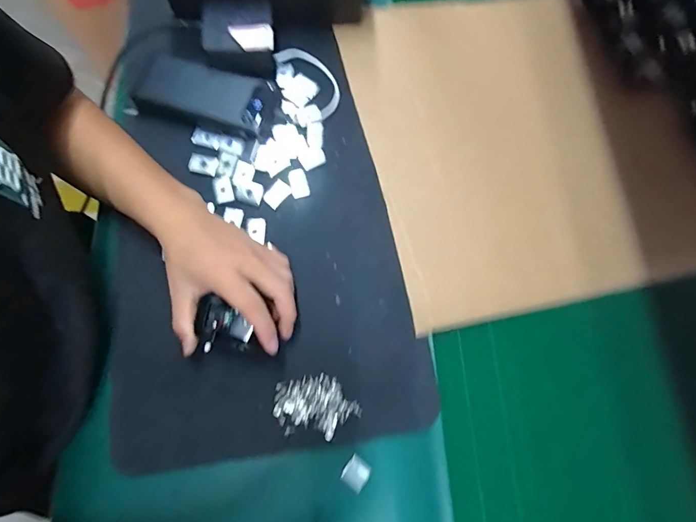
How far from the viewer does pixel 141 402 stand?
0.364 m

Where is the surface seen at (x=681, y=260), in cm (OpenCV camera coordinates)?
(38.0, -0.1, 43.7)

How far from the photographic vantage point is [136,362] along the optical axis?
373 mm

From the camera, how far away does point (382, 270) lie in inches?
16.02

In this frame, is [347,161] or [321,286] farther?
[347,161]

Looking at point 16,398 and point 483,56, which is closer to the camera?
point 16,398

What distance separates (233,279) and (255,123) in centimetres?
19.8

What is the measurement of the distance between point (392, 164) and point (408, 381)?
0.239 meters

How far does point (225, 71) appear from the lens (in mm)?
444

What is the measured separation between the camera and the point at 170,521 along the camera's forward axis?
332 millimetres

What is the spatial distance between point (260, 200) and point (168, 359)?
0.606 ft

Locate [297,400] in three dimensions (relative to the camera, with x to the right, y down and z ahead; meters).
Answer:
(-0.047, 0.130, 0.365)

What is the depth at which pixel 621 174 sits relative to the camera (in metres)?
0.442

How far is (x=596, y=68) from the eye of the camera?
504 millimetres

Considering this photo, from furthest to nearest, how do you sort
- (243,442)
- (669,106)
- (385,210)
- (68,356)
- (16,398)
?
1. (669,106)
2. (385,210)
3. (243,442)
4. (68,356)
5. (16,398)

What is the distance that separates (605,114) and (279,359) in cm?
47.9

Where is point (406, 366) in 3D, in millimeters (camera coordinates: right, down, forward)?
(56, 101, 375)

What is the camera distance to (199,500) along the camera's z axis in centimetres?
34.0

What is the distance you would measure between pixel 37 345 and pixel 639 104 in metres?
0.666

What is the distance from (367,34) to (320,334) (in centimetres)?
39.4

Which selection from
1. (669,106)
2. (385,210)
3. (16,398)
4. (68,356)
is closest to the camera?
(16,398)

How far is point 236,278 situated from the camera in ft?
1.098

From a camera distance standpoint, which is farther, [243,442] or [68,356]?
[243,442]
